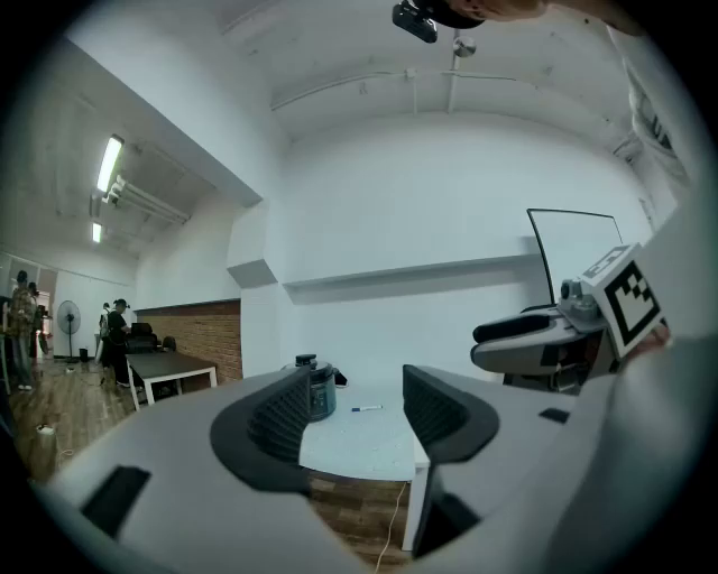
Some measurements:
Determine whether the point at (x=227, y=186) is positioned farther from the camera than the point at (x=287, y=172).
nope
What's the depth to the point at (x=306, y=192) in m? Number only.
1.224
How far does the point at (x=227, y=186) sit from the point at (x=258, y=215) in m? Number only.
0.312
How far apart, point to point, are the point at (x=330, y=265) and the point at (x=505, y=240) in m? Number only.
1.126
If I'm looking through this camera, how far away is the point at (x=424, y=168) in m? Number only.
1.033
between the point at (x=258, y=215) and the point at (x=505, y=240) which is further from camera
point at (x=258, y=215)
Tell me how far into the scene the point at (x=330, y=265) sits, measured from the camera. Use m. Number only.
1.070
